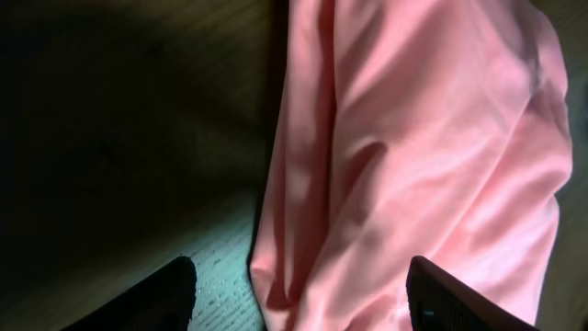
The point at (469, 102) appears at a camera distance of 0.122m.
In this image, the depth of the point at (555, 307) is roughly 0.239m.
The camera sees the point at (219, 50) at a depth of 0.116m.
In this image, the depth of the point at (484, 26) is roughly 0.123m.
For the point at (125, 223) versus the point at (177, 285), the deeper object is the point at (125, 223).
